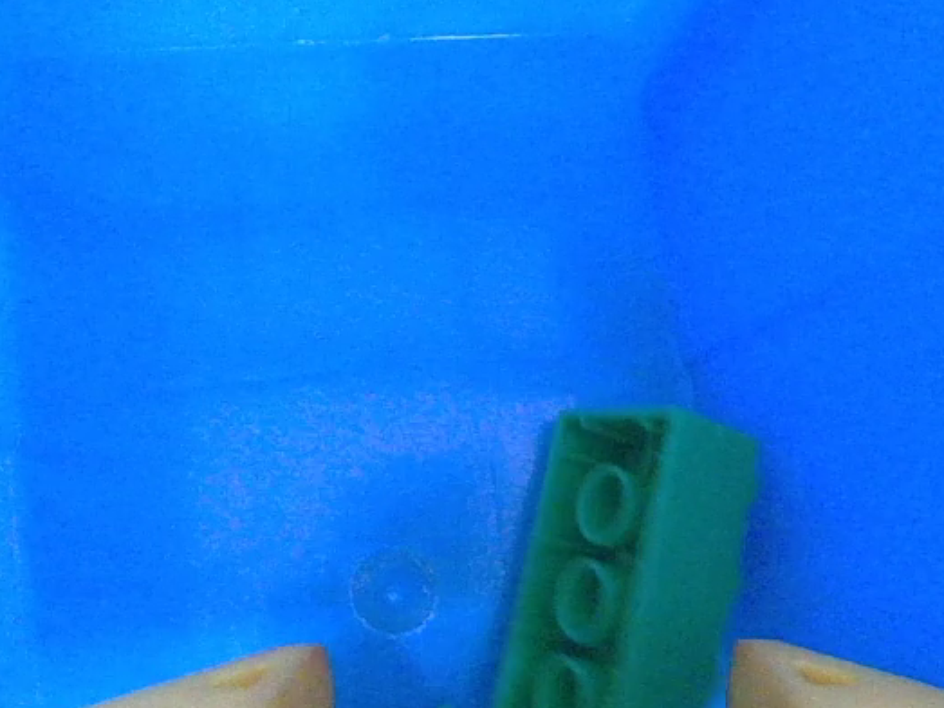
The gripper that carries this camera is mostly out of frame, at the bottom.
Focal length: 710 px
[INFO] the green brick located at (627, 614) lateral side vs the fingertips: right
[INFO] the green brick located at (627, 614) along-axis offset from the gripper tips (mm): 12
